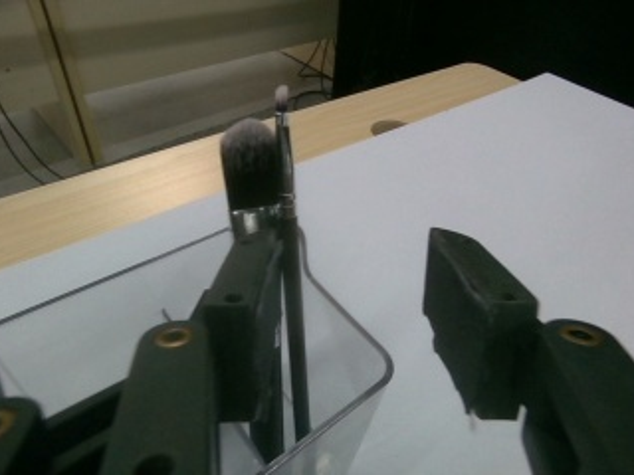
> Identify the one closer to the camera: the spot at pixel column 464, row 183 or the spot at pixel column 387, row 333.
spot at pixel column 387, row 333
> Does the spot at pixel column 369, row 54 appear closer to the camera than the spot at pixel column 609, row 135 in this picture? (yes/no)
no
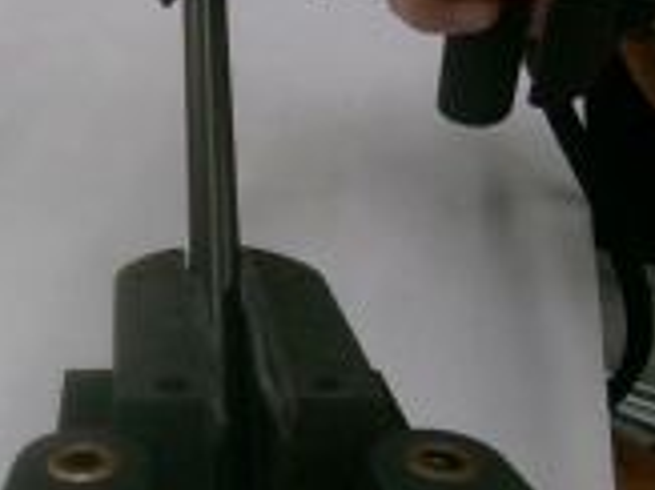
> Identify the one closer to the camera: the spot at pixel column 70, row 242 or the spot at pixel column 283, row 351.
spot at pixel column 283, row 351
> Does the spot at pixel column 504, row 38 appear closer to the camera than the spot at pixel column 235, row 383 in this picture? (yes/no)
no
